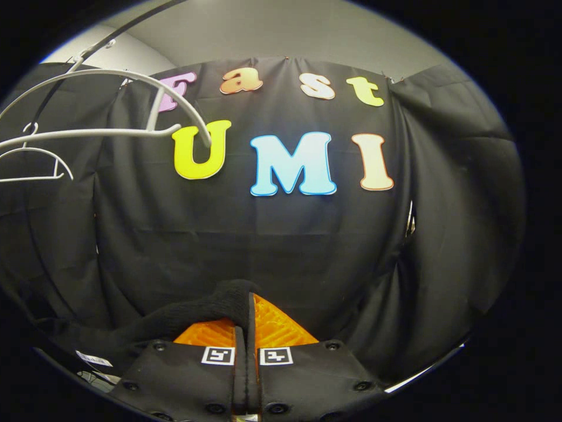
- Can you tell me whether point (120,319) or the garment at (198,310) is closer to the camera?
- the garment at (198,310)
- Can you tell me whether point (283,320) or point (380,193) is closer to the camera?
- point (283,320)
- Can you tell me whether point (263,319) or point (388,225) is closer to the camera?
- point (263,319)
- Measure the garment at (198,310) to point (380,193), straight line. A rough figure will do.
- about 84 cm
- Now find how far point (263,319) is from point (355,250). A rough figure will do.
- about 75 cm
